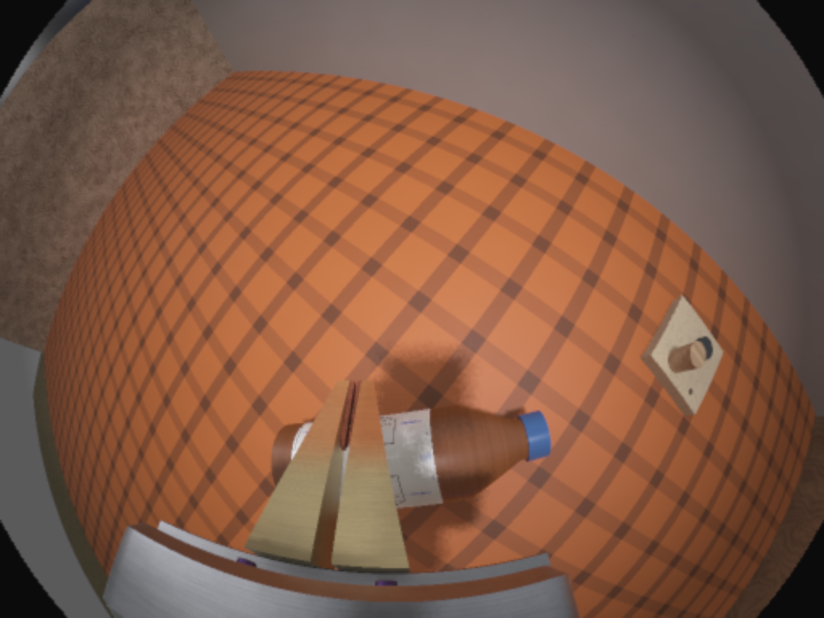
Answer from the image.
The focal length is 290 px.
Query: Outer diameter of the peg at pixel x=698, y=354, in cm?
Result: 2.0
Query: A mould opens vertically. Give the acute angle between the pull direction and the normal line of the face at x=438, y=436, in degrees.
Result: 31
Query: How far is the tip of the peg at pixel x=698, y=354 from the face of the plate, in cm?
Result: 2.8
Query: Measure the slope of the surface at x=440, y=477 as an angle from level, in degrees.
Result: 13
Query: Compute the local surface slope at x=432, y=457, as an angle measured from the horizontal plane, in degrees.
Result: 10
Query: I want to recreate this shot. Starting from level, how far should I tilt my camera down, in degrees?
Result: 71
